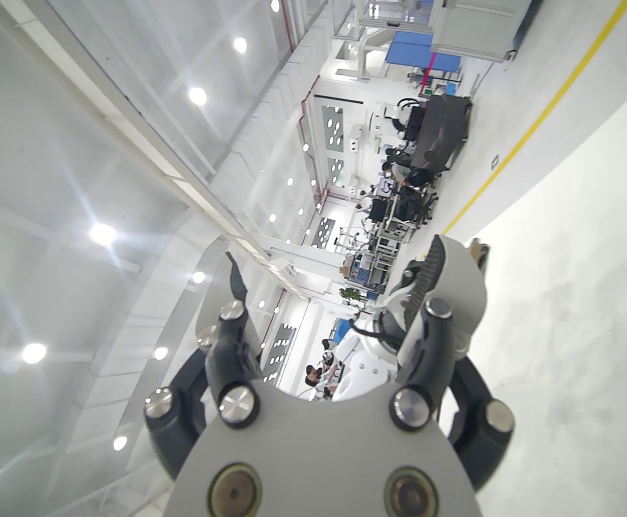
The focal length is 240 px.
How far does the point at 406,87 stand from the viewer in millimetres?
5917

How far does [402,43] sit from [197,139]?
18.295 feet

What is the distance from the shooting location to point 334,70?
6503mm

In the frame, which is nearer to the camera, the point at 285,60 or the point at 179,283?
the point at 179,283

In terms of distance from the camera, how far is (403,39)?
219.88 inches

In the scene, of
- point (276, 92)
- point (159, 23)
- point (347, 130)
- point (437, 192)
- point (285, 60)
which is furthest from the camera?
point (347, 130)

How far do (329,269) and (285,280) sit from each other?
1466mm

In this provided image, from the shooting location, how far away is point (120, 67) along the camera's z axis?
276.9 centimetres

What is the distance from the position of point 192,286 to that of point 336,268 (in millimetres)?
3428

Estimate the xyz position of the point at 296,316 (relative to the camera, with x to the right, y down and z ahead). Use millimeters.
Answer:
(-559, 2323, 7833)

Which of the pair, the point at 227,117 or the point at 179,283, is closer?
the point at 179,283

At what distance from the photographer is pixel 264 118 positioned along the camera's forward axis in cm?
481.9

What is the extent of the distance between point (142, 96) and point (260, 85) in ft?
9.035

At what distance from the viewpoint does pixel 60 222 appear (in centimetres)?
262.9

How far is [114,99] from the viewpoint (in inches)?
98.61

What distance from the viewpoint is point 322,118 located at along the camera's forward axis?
7.290 meters

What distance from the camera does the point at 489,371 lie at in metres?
0.403

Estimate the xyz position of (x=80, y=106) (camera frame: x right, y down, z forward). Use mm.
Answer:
(-2761, -1665, 2488)

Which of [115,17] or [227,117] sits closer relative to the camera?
[115,17]

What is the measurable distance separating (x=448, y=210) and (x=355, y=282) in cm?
356.2

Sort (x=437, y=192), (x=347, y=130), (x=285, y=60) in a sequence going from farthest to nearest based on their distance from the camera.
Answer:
(x=347, y=130)
(x=285, y=60)
(x=437, y=192)

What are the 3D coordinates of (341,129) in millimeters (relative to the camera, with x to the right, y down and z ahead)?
(869, -3698, 7236)

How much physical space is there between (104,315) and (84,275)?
70.8 centimetres
